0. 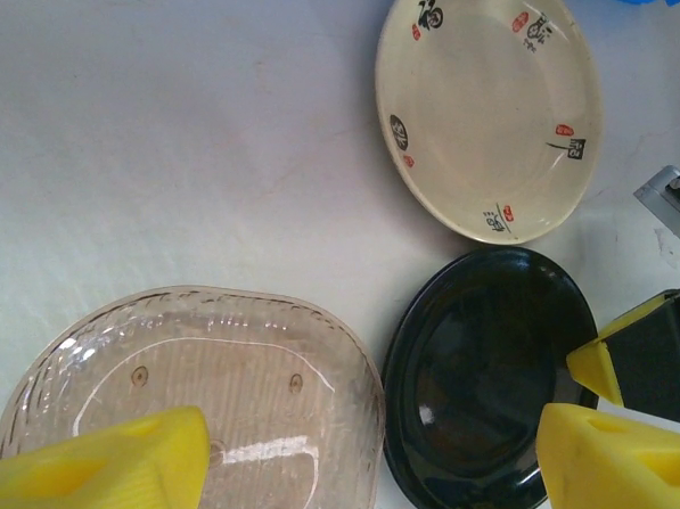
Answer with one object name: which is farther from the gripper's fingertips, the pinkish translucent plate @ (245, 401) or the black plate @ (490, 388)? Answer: The black plate.
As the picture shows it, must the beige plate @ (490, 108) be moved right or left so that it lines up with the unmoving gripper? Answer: Left.
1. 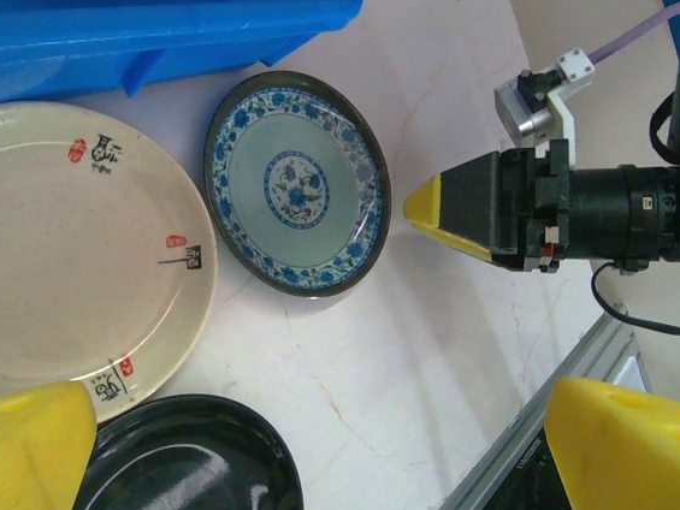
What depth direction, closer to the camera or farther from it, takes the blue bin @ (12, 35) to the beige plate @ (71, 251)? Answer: Farther.
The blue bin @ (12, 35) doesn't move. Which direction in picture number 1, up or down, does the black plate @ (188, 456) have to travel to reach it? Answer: Up.
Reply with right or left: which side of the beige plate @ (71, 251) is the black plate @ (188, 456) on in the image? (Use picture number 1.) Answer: Right.
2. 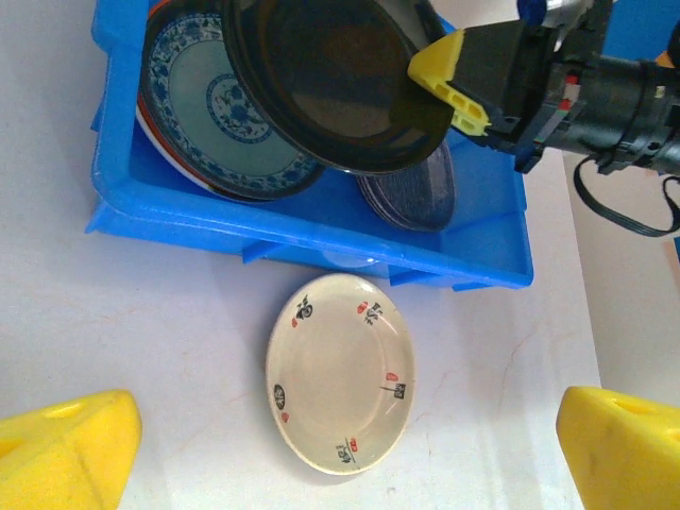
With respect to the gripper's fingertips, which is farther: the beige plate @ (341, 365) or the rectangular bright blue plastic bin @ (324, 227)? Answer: The beige plate.
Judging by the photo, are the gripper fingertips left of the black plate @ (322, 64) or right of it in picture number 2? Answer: Right.
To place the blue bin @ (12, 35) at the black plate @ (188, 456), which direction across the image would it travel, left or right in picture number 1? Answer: Right.
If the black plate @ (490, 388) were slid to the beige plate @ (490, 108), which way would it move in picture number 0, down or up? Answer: Up.
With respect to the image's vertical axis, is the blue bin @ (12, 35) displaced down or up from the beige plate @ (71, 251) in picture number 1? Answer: Up.
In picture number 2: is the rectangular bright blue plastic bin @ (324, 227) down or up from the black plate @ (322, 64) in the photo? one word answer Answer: Down.
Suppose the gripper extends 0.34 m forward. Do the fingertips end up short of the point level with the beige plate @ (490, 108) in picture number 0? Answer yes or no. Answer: No.
